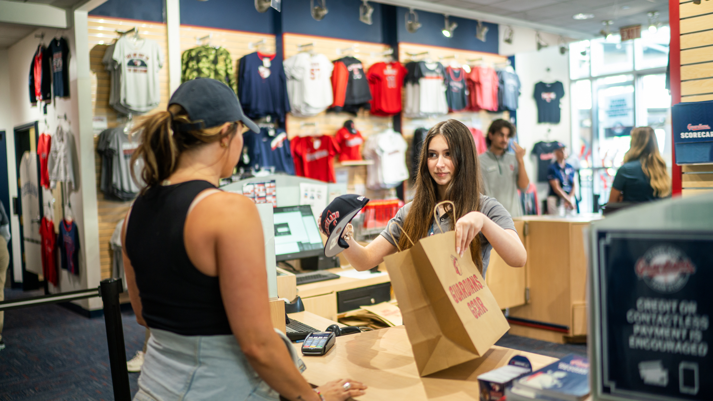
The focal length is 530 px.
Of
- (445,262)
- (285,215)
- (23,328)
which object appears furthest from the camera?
(23,328)

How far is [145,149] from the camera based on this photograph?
1146 millimetres

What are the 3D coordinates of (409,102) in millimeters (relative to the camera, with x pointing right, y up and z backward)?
(747, 1378, -7504)

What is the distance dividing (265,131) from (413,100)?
2.30 metres

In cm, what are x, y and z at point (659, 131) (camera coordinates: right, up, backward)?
(536, 122, -945)

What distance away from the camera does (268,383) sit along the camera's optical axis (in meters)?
1.11

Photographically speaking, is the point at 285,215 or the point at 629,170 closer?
the point at 285,215

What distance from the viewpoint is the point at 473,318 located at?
137 cm

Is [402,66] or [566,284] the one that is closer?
[566,284]

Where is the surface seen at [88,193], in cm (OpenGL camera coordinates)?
(-273, 7, -544)

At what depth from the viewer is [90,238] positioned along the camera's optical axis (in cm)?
548

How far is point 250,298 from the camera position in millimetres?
1038

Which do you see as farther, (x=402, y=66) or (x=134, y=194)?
(x=402, y=66)

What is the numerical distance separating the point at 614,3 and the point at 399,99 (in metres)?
3.76

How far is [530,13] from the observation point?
855 centimetres

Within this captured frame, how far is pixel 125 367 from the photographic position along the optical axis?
6.64 ft

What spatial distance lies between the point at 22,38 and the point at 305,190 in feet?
17.1

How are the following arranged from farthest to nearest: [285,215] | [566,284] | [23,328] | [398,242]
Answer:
[23,328] > [566,284] > [285,215] > [398,242]

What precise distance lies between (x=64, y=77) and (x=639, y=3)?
8096mm

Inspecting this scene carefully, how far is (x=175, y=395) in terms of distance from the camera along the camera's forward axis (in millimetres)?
1112

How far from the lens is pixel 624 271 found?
83 cm

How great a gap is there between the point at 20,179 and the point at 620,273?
8147 mm

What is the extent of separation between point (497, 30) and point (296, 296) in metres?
7.73
